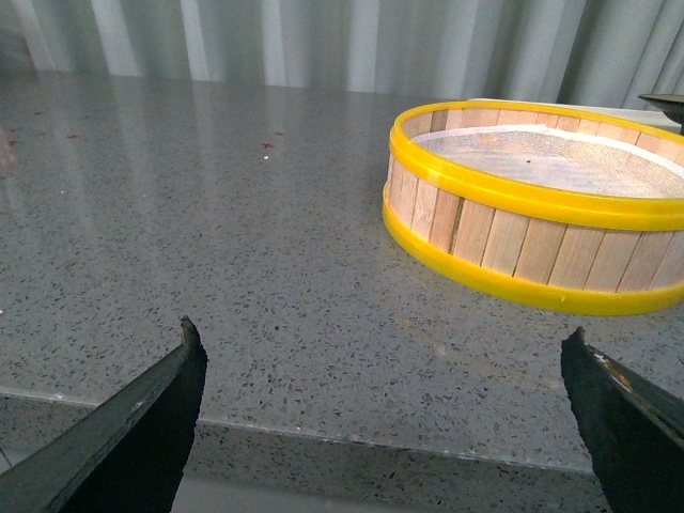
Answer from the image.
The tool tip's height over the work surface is 68 mm.
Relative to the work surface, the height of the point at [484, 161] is 29 mm.
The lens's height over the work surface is 140 mm.
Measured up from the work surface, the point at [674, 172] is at 42 mm.
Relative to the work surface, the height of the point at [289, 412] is 0 mm.
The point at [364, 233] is 0 mm above the work surface.
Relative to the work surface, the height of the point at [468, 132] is 43 mm.
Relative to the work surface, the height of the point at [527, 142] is 37 mm.
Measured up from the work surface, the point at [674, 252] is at 39 mm.
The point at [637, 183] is 29 mm above the work surface.
